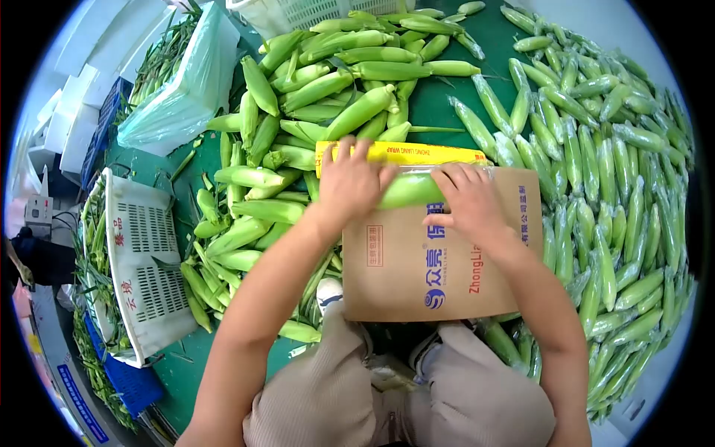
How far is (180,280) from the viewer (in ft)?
2.211

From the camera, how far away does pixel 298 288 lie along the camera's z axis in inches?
11.28

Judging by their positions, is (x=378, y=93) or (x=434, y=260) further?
(x=378, y=93)

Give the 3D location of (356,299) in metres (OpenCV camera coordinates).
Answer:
(0.002, 0.140, 0.408)

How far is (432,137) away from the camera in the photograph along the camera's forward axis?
614 millimetres

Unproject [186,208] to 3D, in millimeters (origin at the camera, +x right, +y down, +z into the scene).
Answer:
(-667, -62, 725)

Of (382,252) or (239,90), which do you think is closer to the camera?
(382,252)

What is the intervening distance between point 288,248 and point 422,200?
240 mm

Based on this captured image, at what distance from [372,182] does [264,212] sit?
340 mm

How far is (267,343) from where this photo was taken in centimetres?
26.4

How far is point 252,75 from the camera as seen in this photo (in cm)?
50.2

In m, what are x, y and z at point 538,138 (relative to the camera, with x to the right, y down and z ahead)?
(0.569, -0.264, 0.500)

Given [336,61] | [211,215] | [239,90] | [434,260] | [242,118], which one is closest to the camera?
[434,260]

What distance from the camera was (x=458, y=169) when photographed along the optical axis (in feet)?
1.073

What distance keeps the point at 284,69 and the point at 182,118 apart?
1.327ft

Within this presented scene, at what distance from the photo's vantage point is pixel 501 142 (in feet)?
1.732

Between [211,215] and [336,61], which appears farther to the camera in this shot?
[211,215]

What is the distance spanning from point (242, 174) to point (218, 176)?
4.36 inches

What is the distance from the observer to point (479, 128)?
0.552 meters

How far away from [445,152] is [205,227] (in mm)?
744

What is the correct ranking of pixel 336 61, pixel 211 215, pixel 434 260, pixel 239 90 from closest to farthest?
pixel 434 260 < pixel 336 61 < pixel 211 215 < pixel 239 90

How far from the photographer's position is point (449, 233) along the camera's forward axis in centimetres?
40.2

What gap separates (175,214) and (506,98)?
1347mm
